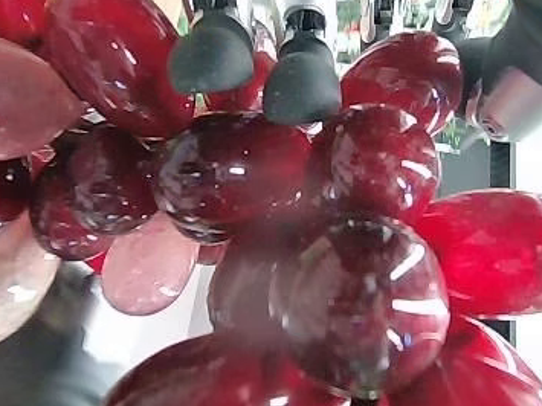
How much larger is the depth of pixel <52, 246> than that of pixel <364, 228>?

roughly 0.042 meters

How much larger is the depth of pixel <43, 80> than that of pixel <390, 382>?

roughly 0.036 meters

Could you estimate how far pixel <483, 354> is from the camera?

roughly 0.084 meters

